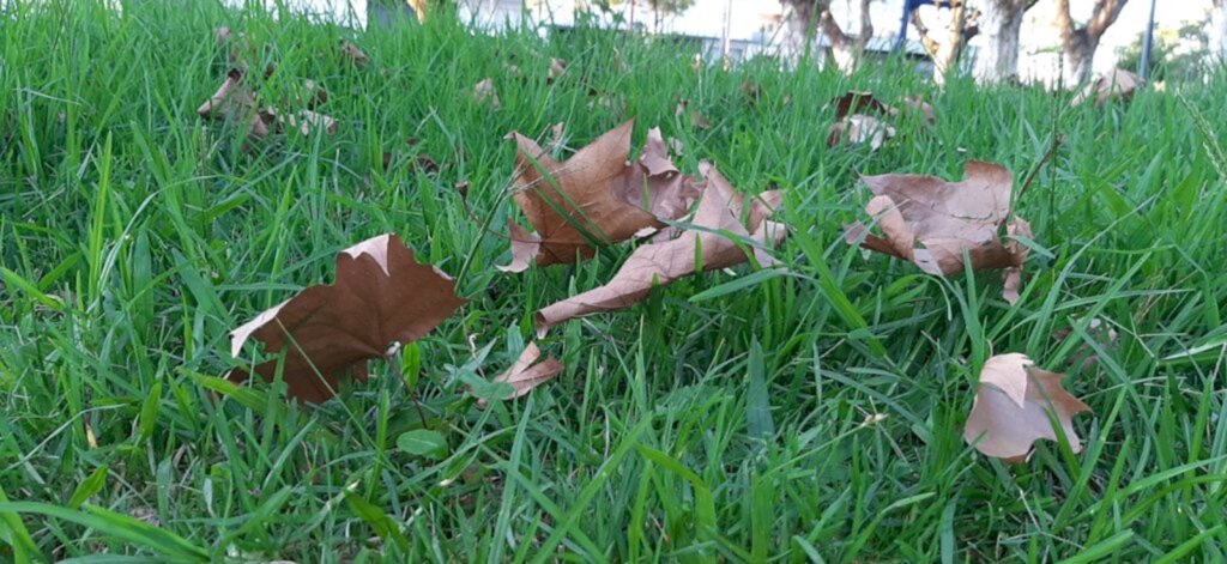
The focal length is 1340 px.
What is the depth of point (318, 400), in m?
0.76
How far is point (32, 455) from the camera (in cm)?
72.1
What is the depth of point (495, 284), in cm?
92.3
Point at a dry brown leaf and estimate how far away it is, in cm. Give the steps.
Position in the image: (681, 252)
Edges: (539, 329), (779, 198)
Size in pixels = √((779 - 539)² + (329 - 198)²) = 273 px
Real size ≈ 17.1 cm
Distance from the camera = focal length × real size / size in pixels = 1340 × 17.1 / 273 = 83.9 cm
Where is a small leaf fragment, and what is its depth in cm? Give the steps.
Position in the image: (1020, 408)
Edges: (968, 414), (1089, 407)
Size in pixels = √((1089 - 968)² + (414 - 407)²) = 121 px
Real size ≈ 6.7 cm
Distance from the camera = focal length × real size / size in pixels = 1340 × 6.7 / 121 = 74.2 cm
